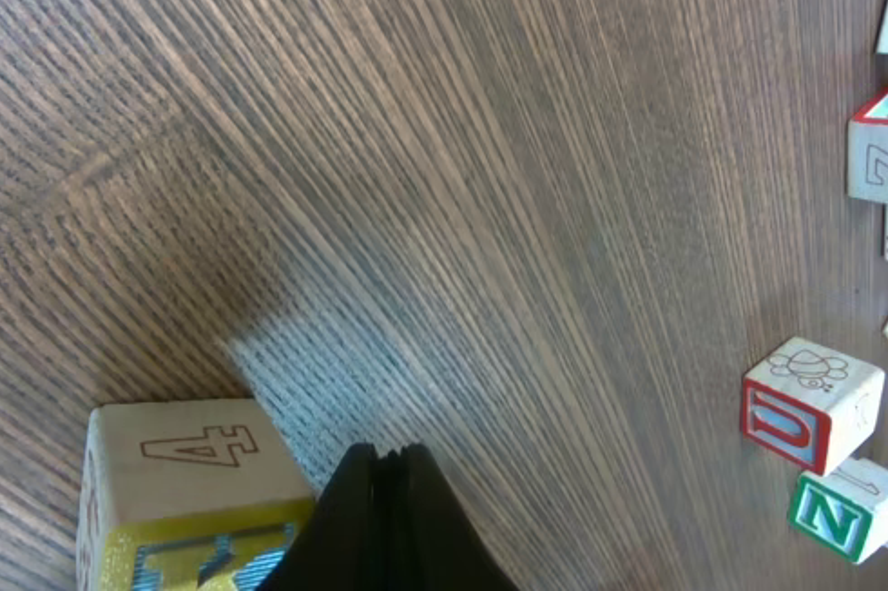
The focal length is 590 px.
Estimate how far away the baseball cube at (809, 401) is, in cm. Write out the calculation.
Physical size ~ 4.0 cm
Opposite edges: (788, 458), (829, 351)
Size in the image = sqrt((829 - 788)**2 + (458 - 351)**2) = 115 px
Depth = focal length * physical size / size in the image = 590 * 4.0 / 115 = 20.5 cm
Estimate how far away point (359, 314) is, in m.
0.118
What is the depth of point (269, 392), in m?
0.114
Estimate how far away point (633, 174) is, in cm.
14.6
